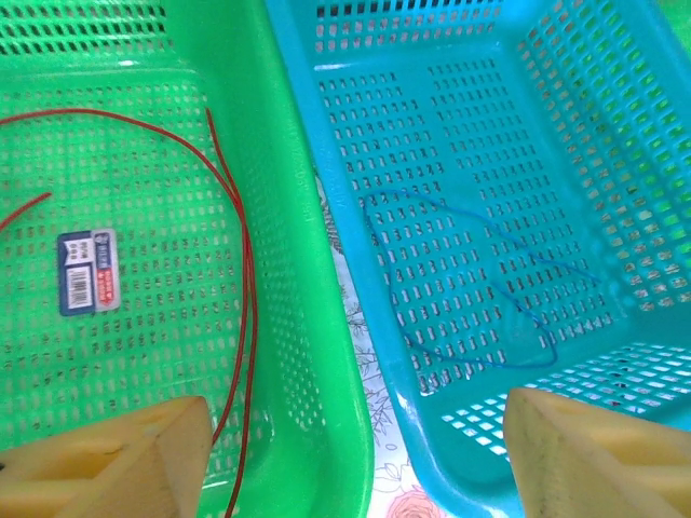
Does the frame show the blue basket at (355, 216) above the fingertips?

Yes.

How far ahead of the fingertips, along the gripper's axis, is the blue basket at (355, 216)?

The blue basket at (355, 216) is 0.118 meters ahead.

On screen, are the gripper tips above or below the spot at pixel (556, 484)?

The gripper tips appear above the spot at pixel (556, 484) in the frame.

